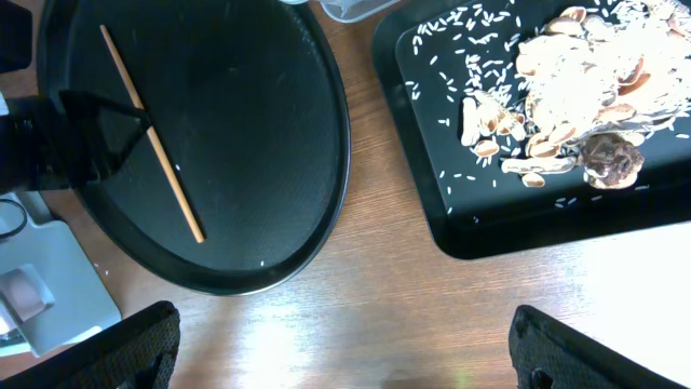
How far does the camera sit from pixel (120,253)? Answer in mm.
=> about 464 mm
Which sits further from the lens, pixel (306,350) or pixel (434,155)?
=> pixel (306,350)
depth of pixel (368,164)
Answer in mm.
=> about 311 mm
how far is it pixel (434,155) to pixel (549,69)
Answer in mm.
=> about 98 mm
Estimate how far from the lens pixel (549,69) is. Answer in mm.
=> about 238 mm
